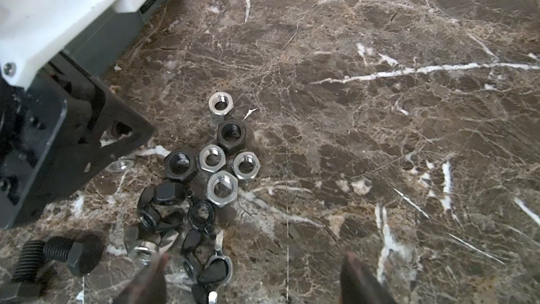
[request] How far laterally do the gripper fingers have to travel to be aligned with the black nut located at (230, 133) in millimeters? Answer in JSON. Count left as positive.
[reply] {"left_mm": 20}
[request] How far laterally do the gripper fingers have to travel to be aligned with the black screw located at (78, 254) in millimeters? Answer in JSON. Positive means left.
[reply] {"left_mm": 114}
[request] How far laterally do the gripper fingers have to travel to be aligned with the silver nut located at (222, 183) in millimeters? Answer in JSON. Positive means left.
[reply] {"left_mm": 25}
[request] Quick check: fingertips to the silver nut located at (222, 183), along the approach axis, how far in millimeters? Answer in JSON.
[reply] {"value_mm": 109}
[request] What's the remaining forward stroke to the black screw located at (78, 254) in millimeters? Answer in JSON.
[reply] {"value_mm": 56}
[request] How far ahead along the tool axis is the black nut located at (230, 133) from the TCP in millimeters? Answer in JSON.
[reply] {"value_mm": 139}
